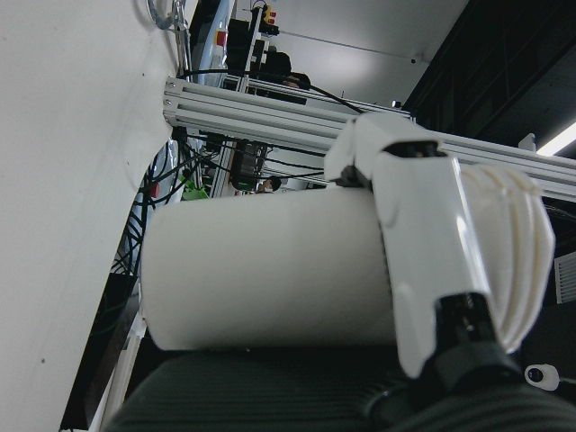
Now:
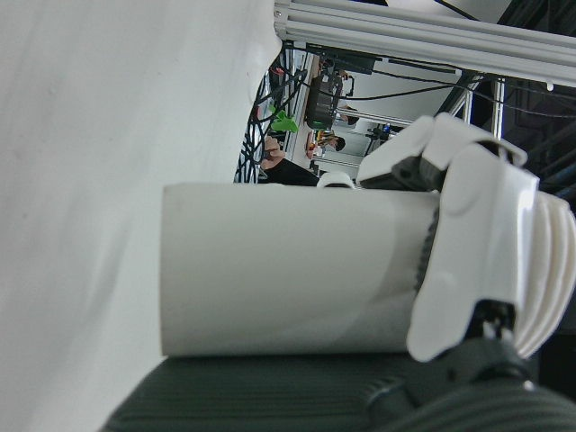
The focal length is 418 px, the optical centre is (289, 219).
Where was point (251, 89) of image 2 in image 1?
[134, 176]
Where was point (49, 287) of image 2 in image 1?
out of view
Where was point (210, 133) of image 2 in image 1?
[66, 235]
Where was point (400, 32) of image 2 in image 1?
[290, 125]
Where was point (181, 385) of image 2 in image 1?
on the gripper
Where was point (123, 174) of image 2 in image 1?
out of view
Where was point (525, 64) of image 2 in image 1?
hidden
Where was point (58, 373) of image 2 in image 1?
out of view
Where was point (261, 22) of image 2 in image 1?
[147, 111]
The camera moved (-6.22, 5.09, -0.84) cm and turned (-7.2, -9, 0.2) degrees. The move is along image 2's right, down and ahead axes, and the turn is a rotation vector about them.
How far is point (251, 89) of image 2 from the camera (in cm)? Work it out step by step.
Match in image 1: (134, 176)
Lens distortion: small
Corrected for the turn = (134, 176) rotated by (7.2, 9, -0.2) degrees = (203, 125)
Disparity in x = 203 - 251 = -48 px
Pixels from centre = 203 - 289 = -86 px
Depth = (focal length · move right - pixels from centre · move ahead) / disparity = (418 · (-6.22) - (-86) · (-0.84)) / (-48) = (-2599.96 - 72.24) / (-48) = -2672.2 / (-48) = 55.7 cm
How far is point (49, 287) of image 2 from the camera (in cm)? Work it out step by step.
Match in image 1: out of view, so can't triangulate
Estimated depth ≈ 20.0 cm
